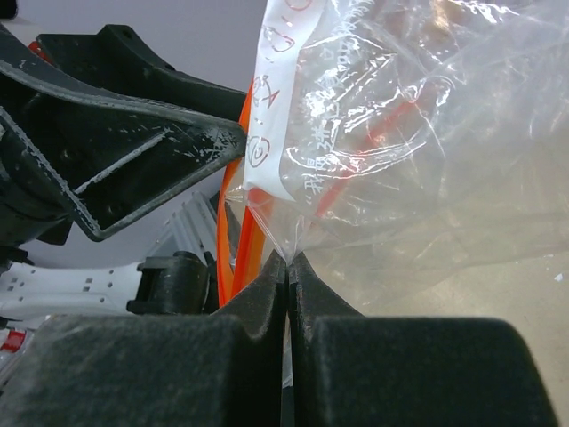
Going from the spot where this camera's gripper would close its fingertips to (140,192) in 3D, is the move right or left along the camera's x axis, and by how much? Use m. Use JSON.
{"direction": "left", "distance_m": 0.068}

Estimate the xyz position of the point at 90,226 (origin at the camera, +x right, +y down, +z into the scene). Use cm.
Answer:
(-9.0, 0.4, 15.6)

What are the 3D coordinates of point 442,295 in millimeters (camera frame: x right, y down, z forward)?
(154, 78, 351)

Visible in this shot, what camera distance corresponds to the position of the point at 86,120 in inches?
5.90

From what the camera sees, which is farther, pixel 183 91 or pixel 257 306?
pixel 183 91

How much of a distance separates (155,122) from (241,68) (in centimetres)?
50.2

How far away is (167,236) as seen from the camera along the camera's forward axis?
0.693m

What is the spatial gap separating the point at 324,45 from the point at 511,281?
291 millimetres

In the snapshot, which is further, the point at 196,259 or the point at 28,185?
the point at 196,259

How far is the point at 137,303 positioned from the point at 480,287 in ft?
1.170

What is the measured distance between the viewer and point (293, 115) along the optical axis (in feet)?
0.460

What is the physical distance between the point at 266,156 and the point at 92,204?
8.5 centimetres

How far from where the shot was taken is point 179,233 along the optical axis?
0.673m

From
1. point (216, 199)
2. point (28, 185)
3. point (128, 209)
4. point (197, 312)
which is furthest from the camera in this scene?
point (216, 199)

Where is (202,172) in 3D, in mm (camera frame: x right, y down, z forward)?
(-38, -20, 151)

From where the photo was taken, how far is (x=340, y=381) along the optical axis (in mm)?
31

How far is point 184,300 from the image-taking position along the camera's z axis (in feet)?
1.262

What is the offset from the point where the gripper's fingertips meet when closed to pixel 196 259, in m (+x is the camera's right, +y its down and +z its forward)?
(-0.113, 0.034, 0.274)

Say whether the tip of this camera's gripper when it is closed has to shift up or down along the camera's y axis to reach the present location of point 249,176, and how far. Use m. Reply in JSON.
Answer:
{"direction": "up", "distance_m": 0.032}

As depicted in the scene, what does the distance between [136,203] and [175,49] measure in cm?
46.1

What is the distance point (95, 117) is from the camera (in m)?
0.148

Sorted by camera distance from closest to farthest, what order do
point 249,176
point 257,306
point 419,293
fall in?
point 257,306
point 249,176
point 419,293

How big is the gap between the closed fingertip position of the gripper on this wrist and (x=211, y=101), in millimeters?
104

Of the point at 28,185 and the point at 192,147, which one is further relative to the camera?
the point at 28,185

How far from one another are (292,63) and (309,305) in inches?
4.06

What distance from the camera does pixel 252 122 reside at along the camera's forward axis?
13.8 centimetres

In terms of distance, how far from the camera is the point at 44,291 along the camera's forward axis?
0.406m
